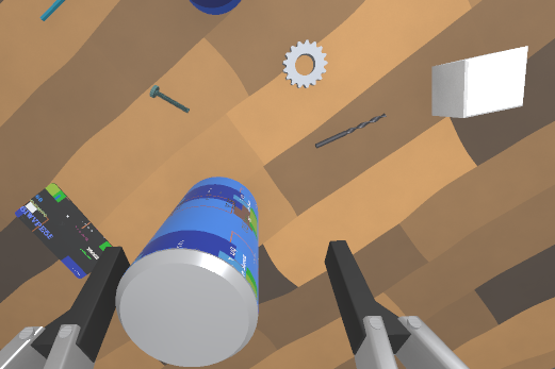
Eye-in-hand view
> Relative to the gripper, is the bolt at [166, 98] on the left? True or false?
true
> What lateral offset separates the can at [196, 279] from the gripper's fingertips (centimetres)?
1.1 centimetres left
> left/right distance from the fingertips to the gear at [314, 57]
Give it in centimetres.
6.1 centimetres right
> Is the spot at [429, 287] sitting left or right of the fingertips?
right
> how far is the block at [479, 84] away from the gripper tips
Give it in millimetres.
approx. 184 millimetres
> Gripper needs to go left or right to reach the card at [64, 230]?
left
